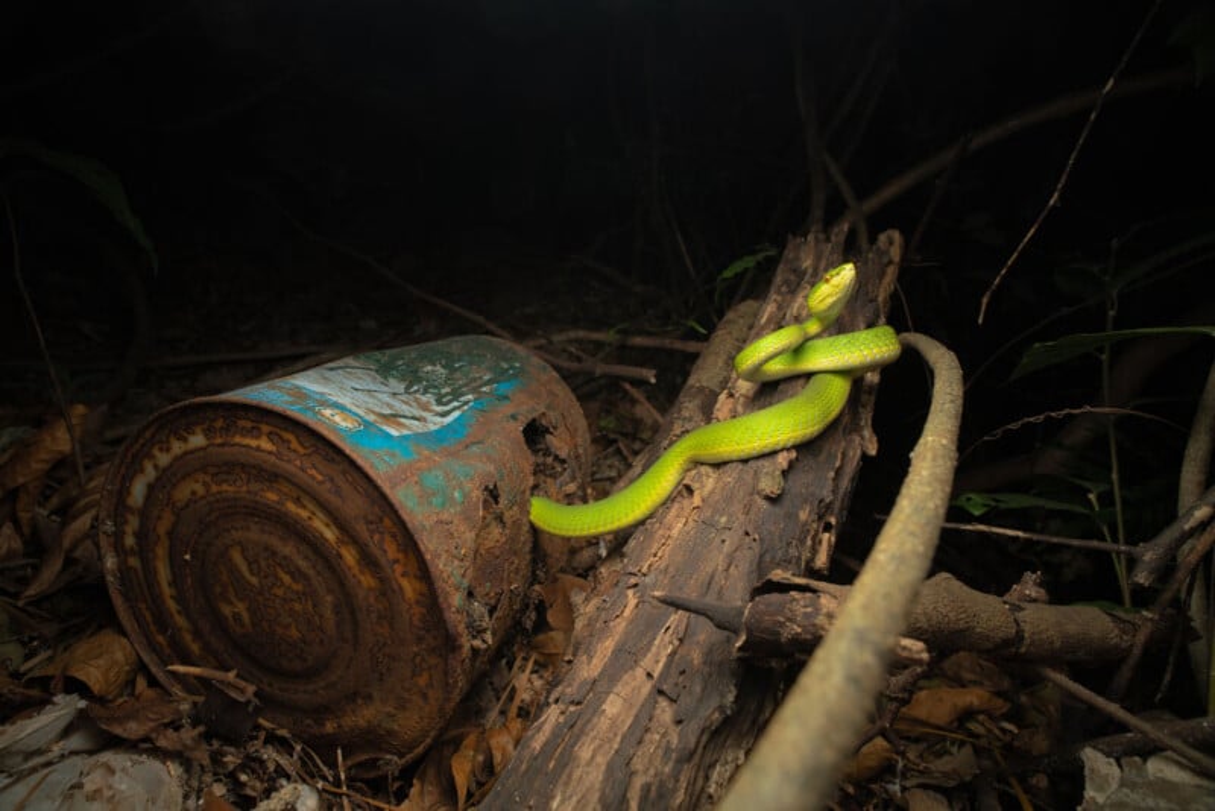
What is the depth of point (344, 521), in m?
0.295
